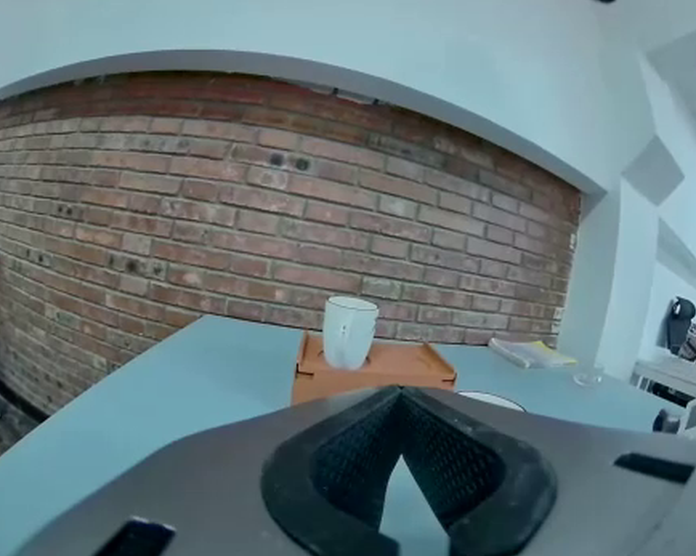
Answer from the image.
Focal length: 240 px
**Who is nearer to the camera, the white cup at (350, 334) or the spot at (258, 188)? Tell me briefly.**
The white cup at (350, 334).

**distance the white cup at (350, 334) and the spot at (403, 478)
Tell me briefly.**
Around 18 cm, point to point.

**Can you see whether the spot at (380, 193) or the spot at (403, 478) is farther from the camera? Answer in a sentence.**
The spot at (380, 193) is farther.

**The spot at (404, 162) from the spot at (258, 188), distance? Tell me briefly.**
41 cm or so.

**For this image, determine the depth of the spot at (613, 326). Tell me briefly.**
Close to 55 cm.

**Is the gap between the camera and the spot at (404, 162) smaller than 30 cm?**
Nope.

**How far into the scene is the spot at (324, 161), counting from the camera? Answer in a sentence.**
Its depth is about 62 cm.

